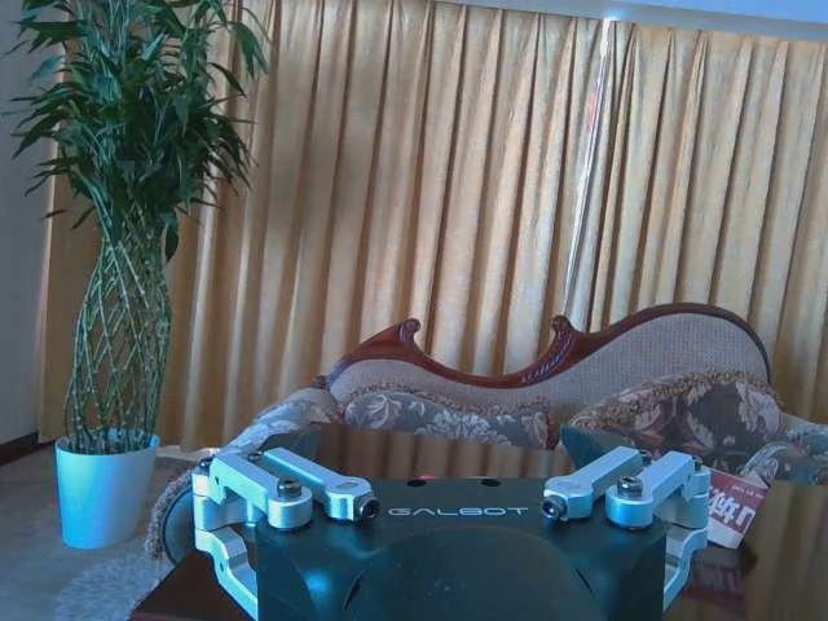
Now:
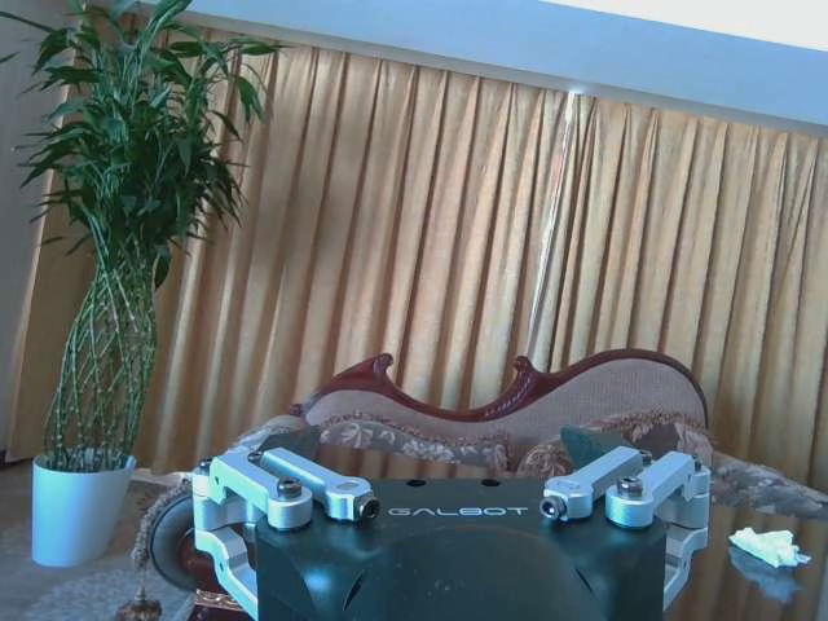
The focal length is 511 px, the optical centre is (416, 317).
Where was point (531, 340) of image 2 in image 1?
[568, 298]
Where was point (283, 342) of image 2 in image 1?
[305, 311]
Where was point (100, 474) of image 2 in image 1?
[122, 455]
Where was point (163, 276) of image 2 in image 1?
[174, 246]
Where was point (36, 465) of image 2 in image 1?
[59, 448]
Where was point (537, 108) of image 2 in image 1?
[568, 40]
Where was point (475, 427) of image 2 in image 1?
[511, 394]
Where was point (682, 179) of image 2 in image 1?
[735, 111]
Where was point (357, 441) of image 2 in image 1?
[385, 414]
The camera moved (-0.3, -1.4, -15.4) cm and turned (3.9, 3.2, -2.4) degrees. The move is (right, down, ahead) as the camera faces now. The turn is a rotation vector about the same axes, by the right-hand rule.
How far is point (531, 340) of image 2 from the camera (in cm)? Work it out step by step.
In image 1: (568, 298)
Lens distortion: small
Without the rotation = (568, 298) rotated by (-3.9, -3.2, 2.4) degrees = (537, 339)
Shift in x = 537 - 531 = 6 px, too small to triangulate
Estimated depth ≈ 262.5 cm
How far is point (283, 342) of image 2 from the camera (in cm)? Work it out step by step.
In image 1: (305, 311)
Lens distortion: small
Without the rotation = (305, 311) rotated by (-3.9, -3.2, 2.4) degrees = (274, 341)
Shift in x = 274 - 283 = -9 px, too small to triangulate
Estimated depth ≈ 262.1 cm
